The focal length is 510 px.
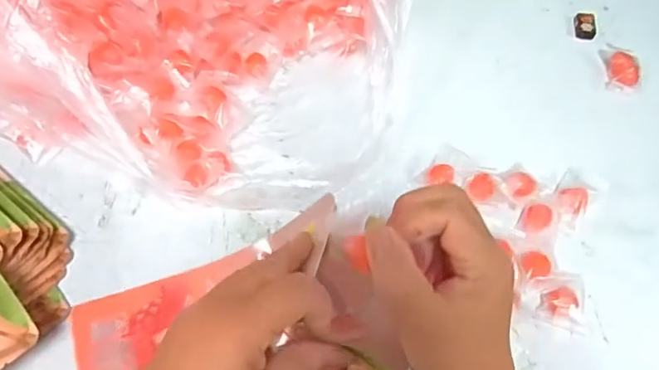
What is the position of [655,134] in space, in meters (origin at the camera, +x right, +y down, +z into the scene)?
(0.279, -0.043, 0.434)

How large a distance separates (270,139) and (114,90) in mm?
123

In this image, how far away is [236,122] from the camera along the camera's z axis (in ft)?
1.345

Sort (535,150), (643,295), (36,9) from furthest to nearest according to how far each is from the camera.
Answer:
(535,150)
(643,295)
(36,9)

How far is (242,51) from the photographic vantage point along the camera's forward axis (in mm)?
437

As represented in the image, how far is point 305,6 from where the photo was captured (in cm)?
44.9

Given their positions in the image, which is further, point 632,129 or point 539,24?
point 539,24

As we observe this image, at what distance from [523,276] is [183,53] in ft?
1.022

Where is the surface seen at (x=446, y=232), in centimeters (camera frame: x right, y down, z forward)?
(5.7, 2.3, 24.8)

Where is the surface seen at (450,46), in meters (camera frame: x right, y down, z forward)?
(0.111, -0.127, 0.465)

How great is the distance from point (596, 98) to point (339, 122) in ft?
0.767

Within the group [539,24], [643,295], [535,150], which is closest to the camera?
[643,295]

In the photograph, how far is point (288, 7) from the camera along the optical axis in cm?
45.4

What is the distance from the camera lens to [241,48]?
0.436 m

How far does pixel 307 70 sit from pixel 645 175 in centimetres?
29.8

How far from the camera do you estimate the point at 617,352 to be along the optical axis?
0.357 m

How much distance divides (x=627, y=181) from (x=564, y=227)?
77 millimetres

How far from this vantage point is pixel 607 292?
376 millimetres

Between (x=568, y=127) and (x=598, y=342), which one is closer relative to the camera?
(x=598, y=342)

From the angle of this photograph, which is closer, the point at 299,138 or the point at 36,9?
the point at 36,9

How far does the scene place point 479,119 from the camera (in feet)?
1.440

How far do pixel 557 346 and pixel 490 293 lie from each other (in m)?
0.150

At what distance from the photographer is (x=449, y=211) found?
0.249 meters
